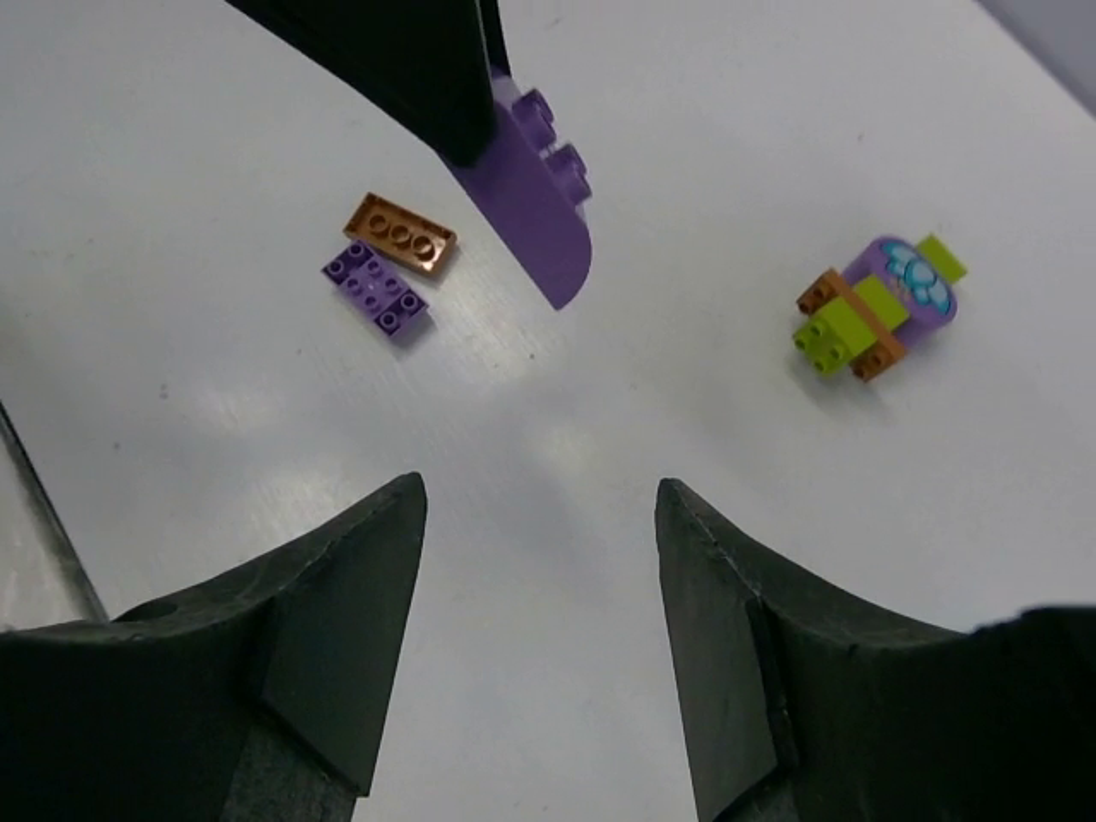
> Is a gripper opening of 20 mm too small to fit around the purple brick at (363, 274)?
Yep
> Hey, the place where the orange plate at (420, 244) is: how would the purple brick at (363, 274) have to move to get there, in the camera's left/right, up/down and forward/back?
Right: 30 mm, then up: 23 mm, then forward: 18 mm
